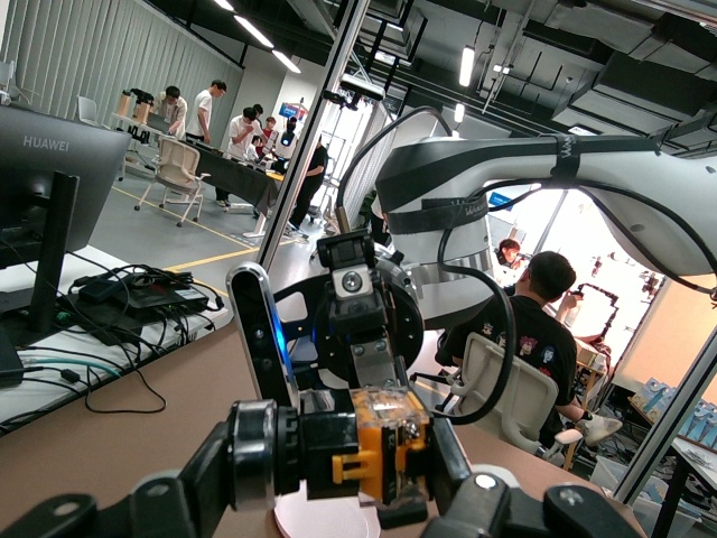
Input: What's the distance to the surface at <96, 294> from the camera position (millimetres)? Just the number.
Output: 1006
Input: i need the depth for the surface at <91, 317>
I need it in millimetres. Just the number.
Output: 946
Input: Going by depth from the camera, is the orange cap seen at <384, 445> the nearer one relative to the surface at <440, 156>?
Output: yes
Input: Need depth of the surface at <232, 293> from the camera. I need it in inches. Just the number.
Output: 9.9
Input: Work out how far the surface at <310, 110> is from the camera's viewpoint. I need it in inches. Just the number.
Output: 45.1
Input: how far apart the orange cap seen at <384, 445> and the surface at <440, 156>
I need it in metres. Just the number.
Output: 0.290
